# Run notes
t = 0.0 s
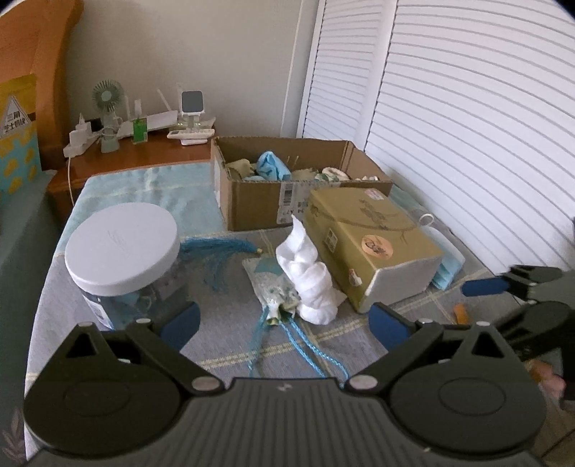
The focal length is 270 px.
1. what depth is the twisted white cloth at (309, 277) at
Roughly 0.205 m.
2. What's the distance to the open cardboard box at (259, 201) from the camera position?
Roughly 0.293 m.
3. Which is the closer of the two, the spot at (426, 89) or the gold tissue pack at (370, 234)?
The gold tissue pack at (370, 234).
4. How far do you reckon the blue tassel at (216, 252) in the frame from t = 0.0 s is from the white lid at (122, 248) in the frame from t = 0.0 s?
Roughly 0.117 m.
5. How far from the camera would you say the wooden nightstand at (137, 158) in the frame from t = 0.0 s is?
Roughly 0.579 m.
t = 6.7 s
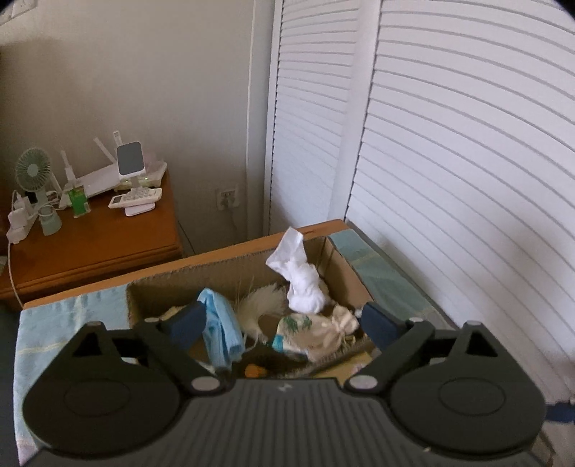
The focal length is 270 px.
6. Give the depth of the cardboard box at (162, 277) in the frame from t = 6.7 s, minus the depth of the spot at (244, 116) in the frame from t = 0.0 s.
-0.683 m.
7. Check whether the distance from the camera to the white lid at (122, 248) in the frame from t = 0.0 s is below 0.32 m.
Yes.
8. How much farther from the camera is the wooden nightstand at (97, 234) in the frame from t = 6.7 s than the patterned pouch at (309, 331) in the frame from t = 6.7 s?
Roughly 0.225 m.
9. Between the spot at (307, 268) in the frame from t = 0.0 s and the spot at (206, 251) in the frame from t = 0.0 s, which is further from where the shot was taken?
The spot at (206, 251) in the frame from t = 0.0 s.
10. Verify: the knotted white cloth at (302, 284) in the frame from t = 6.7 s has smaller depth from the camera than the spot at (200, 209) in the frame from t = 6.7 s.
Yes.
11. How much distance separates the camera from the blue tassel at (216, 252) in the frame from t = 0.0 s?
Roughly 0.278 m.
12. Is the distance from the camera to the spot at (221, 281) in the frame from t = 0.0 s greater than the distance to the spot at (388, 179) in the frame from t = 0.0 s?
No.
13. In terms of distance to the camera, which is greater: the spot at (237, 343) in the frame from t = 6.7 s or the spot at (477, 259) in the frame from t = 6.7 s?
The spot at (477, 259) in the frame from t = 6.7 s.
